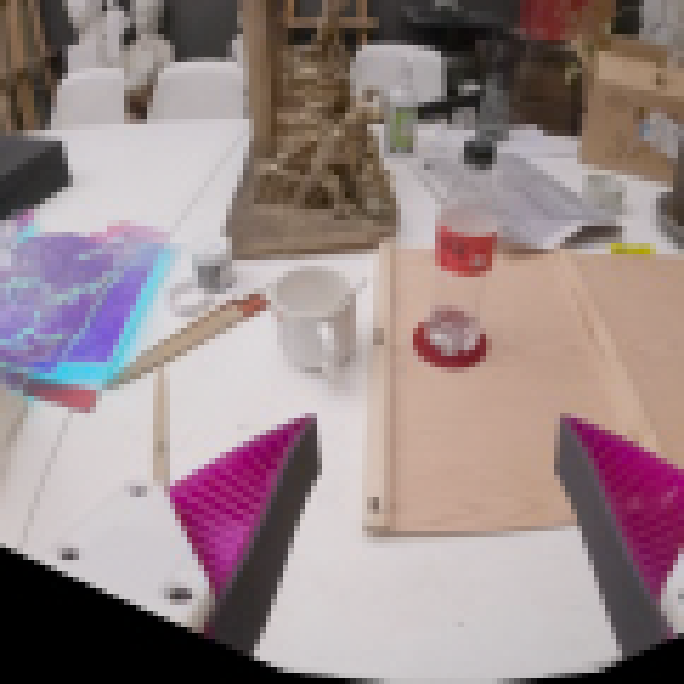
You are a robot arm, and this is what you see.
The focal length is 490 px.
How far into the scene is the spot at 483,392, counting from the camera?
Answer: 0.516 m.
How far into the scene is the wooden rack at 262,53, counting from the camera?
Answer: 0.644 m.
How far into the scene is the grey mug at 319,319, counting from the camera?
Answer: 0.490 m.
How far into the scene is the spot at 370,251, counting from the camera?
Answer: 0.728 m.
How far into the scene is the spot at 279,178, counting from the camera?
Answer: 0.759 m.
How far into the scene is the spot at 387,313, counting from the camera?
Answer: 0.591 m.
